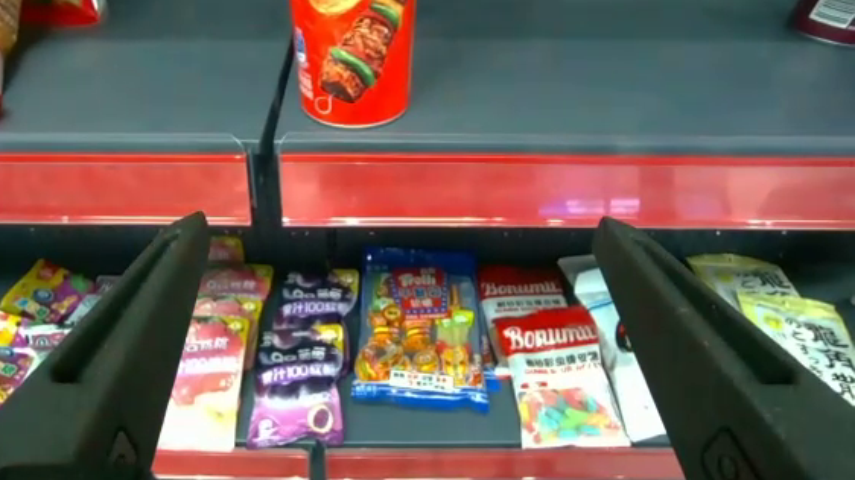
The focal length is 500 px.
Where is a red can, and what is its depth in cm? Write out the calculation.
Pixel: (350, 41)
Endpoints: (297, 50), (411, 50)
Size in pixels = 411 − 297 = 114 px
Real size ≈ 6.1 cm
Distance = focal length × real size / size in pixels = 500 × 6.1 / 114 = 26.8 cm
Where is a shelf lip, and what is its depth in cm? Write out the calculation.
Pixel: (490, 186)
Endpoints: (567, 155), (567, 227)
Size in pixels = 227 − 155 = 72 px
Real size ≈ 3.9 cm
Distance = focal length × real size / size in pixels = 500 × 3.9 / 72 = 27.1 cm
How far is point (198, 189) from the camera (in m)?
0.28
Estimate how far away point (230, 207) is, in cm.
28.3
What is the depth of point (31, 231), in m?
0.76
